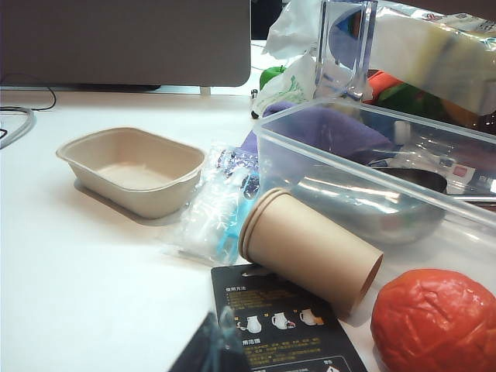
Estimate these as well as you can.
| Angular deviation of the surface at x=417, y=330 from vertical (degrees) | 43° |
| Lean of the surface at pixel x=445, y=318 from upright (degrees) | 61° |
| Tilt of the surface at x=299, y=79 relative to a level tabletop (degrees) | 84° |
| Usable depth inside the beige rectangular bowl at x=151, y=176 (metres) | 0.047 m |
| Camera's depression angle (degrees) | 31° |
